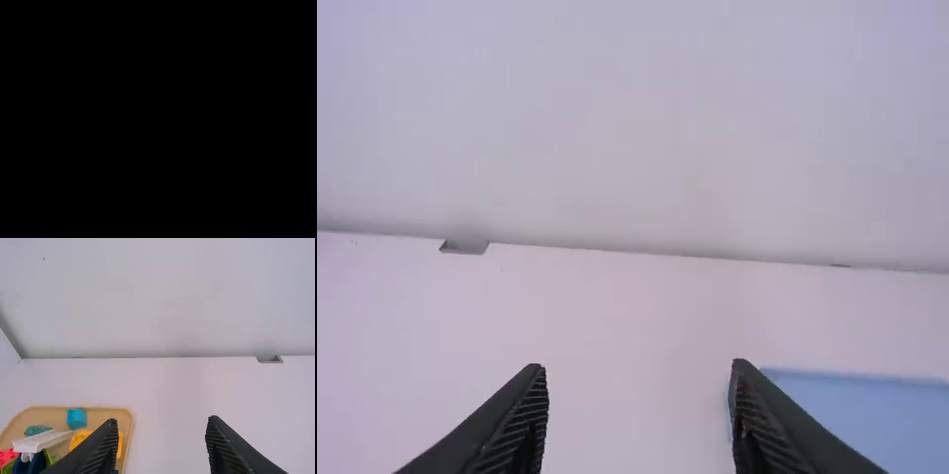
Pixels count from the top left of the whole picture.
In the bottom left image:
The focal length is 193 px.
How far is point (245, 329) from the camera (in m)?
0.528
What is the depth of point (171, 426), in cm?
39.5
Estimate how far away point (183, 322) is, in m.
0.528
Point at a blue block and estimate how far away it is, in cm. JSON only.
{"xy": [76, 419], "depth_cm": 38.8}
